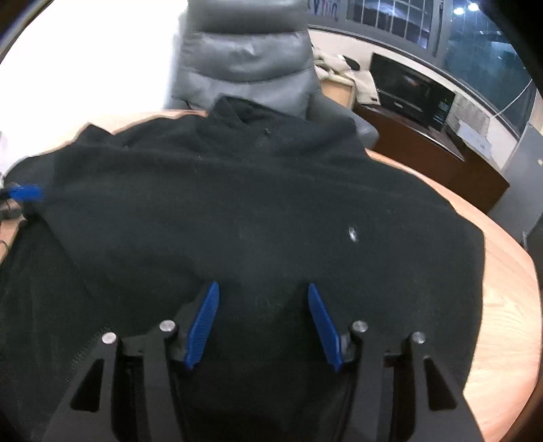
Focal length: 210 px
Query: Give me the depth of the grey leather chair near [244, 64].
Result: roughly 24.1 in
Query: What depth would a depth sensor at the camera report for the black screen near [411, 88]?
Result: roughly 25.3 in
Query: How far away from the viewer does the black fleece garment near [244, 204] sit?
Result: roughly 5.9 in
